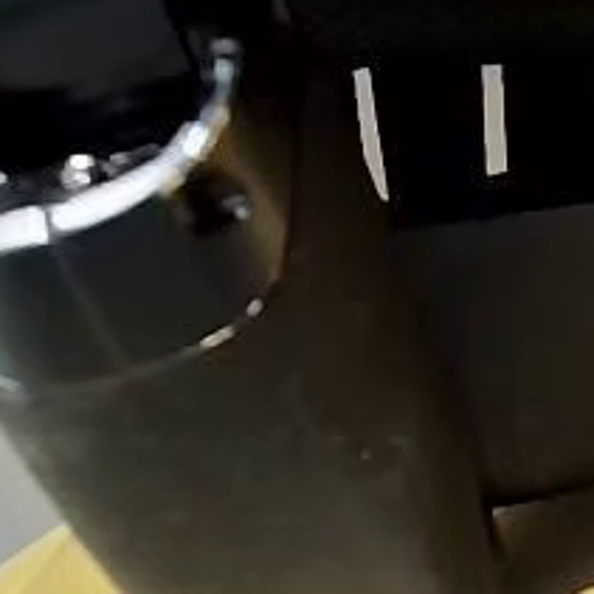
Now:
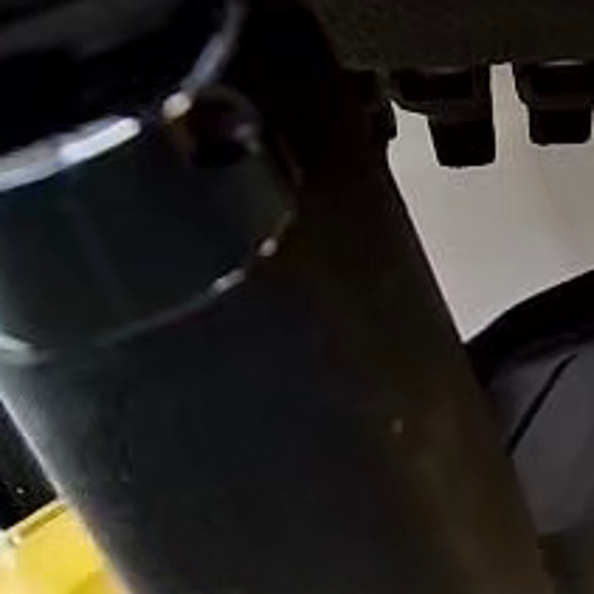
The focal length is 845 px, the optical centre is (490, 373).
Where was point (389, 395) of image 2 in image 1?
on the gripper
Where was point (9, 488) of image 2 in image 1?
out of view
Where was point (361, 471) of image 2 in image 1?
on the gripper
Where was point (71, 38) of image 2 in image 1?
on the gripper
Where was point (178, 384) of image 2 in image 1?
on the gripper
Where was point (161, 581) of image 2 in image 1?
on the gripper
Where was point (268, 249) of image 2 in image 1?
on the gripper
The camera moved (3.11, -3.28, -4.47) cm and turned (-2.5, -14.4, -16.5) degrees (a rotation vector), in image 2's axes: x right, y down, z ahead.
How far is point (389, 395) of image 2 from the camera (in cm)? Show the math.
Same point in image 1: it moves with the camera, so can't triangulate
Depth by eye ≈ 6.1 cm
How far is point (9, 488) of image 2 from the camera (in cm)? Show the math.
Same point in image 1: out of view, so can't triangulate
Depth by eye ≈ 70.3 cm
